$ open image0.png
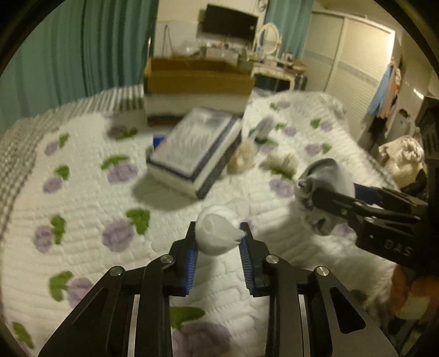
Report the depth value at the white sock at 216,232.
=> 9.9 cm
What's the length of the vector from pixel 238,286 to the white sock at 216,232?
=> 7.5 cm
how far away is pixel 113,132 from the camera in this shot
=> 28.2 cm
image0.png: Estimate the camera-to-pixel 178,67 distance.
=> 37.2 cm
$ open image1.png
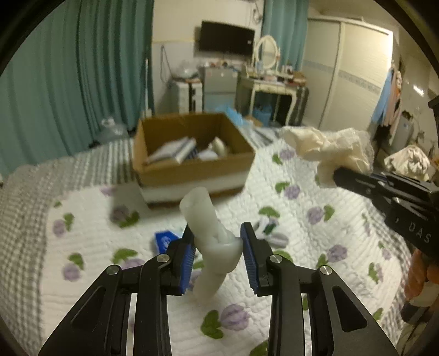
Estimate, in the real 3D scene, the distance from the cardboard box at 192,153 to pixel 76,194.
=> 30.2 cm
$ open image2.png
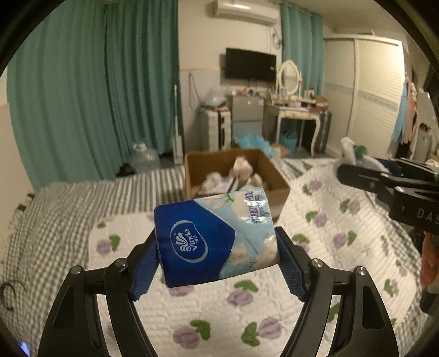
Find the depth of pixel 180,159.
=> 213.0 cm
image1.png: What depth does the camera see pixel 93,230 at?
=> 26.4 cm
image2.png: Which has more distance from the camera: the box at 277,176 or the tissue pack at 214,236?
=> The box
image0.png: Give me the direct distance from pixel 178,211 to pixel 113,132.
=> 22.9 cm
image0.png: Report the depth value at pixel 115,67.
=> 140.0 cm
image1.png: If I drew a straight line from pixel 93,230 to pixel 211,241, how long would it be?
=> 29.8 cm
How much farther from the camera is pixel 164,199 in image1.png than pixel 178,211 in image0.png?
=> 11.4 cm
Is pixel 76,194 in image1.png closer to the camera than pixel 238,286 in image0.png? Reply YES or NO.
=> NO
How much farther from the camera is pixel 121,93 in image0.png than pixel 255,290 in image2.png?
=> 12.9 cm
